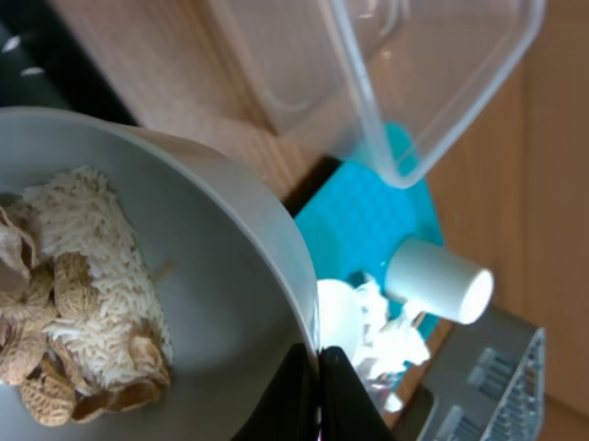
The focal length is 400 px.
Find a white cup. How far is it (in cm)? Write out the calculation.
Position in the image: (436, 281)
Endpoints: (392, 261), (488, 302)
Size in pixels = sqrt((488 - 392)**2 + (302 - 261)**2) = 104 px
Actual size ~ 10.0 cm
Depth = focal length * actual size / size in pixels = 400 * 10.0 / 104 = 38.5 cm
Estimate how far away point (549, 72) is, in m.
0.50
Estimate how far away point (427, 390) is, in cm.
56.2
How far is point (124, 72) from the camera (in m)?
0.19
